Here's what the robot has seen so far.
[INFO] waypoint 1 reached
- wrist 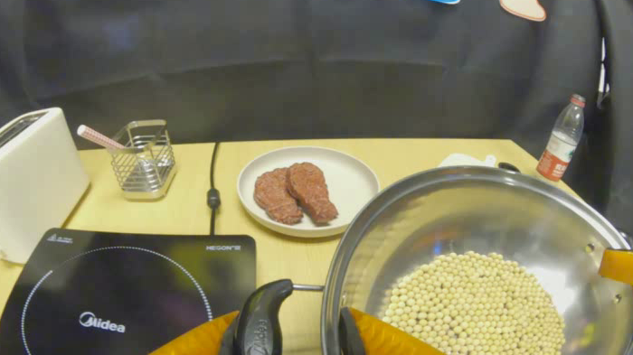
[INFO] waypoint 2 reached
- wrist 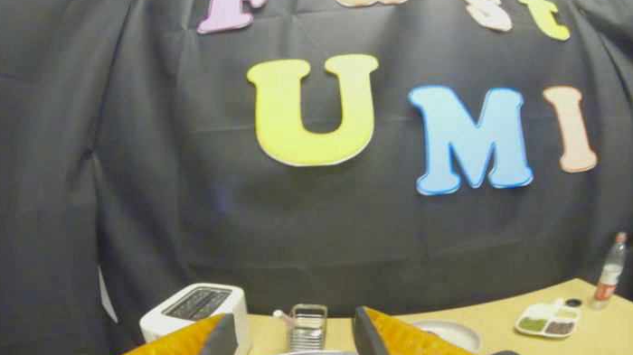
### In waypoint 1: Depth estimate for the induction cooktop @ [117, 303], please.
196 mm

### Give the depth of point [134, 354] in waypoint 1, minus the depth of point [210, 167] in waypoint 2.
-587 mm

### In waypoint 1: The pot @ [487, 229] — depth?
243 mm

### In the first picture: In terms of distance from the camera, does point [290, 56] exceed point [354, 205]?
Yes

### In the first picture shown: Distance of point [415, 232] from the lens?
228 mm

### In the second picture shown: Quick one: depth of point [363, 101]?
724 mm

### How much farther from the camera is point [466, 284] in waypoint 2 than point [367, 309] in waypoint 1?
510 mm

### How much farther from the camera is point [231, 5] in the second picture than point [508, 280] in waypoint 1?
581 mm

